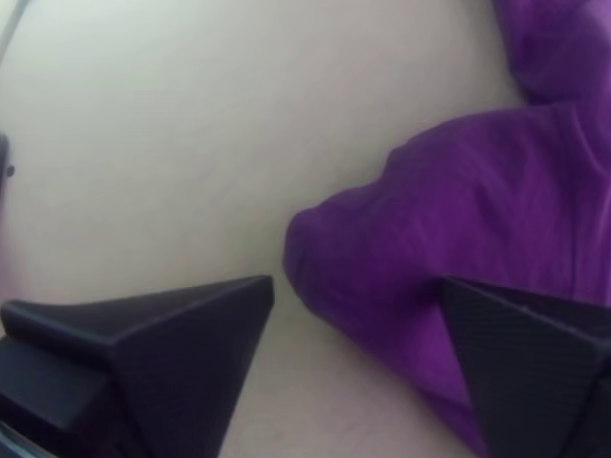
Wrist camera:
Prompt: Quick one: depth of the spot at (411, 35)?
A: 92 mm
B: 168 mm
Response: B: 168 mm

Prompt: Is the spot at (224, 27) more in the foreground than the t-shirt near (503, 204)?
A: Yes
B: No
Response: B: No

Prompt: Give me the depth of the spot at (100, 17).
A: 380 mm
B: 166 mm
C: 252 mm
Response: B: 166 mm

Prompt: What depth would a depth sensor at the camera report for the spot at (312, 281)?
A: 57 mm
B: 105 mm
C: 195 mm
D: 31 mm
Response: B: 105 mm

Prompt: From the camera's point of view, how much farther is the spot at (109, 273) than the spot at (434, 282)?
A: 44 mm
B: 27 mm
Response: A: 44 mm

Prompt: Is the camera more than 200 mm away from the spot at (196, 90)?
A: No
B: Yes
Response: A: No

